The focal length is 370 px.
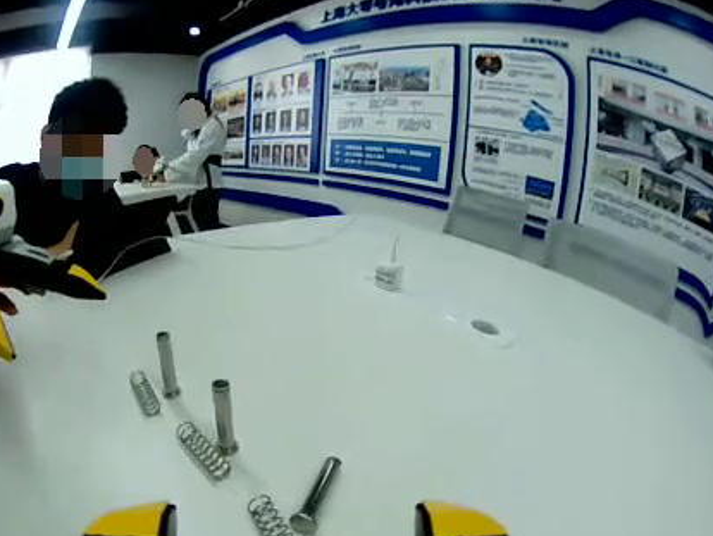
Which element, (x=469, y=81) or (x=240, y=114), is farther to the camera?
(x=240, y=114)

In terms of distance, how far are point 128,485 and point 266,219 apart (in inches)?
143.00

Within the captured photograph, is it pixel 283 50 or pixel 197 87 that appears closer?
pixel 283 50

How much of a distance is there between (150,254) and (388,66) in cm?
237.5

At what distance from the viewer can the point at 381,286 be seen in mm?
558

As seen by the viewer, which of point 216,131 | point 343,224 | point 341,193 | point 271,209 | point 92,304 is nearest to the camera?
point 92,304

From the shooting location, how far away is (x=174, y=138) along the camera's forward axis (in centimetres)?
413.6

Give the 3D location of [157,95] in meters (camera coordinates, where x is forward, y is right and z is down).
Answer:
(3.813, -2.392, -2.363)

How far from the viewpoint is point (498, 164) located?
202.4 cm

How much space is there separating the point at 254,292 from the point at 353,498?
358mm

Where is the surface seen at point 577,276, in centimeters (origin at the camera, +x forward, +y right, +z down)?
(89.4, 62.8, -0.6)

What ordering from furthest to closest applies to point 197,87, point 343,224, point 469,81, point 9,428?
point 197,87
point 469,81
point 343,224
point 9,428

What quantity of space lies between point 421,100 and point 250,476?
8.212 ft

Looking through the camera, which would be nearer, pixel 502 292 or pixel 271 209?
pixel 502 292

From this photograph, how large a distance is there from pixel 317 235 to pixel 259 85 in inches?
127.44

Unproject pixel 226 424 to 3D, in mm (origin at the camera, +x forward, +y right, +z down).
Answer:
(208, -83, 100)

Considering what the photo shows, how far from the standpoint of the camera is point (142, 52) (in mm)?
3445

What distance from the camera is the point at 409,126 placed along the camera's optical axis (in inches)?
94.10

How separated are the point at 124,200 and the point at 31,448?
6.480 feet

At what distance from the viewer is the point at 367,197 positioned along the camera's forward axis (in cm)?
274.9

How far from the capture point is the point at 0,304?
22.1cm

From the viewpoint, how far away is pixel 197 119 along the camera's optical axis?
2251mm

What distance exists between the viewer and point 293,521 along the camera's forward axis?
6.45 inches
